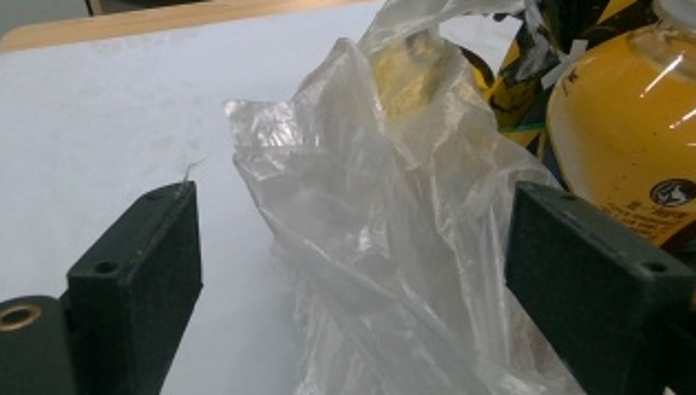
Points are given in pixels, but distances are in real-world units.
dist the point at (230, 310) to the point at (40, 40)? 13.3 inches
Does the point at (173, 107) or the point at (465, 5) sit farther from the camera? the point at (173, 107)
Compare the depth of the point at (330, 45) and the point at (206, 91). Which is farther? the point at (330, 45)
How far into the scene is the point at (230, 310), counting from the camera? 8.8 inches
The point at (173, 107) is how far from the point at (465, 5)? 8.2 inches
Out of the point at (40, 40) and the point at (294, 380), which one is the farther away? the point at (40, 40)
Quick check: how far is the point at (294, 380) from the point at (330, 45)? 11.4 inches
